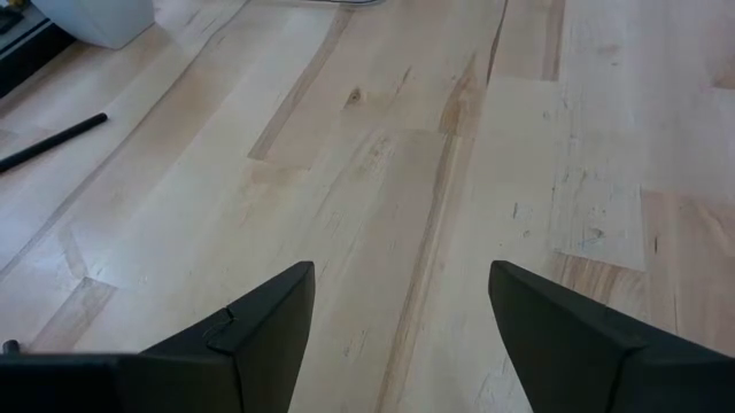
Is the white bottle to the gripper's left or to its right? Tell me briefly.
For the white bottle, it's left.
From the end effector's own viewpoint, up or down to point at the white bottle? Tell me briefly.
Move up in the image.
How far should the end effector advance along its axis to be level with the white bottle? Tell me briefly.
Looks like 23.8 cm.
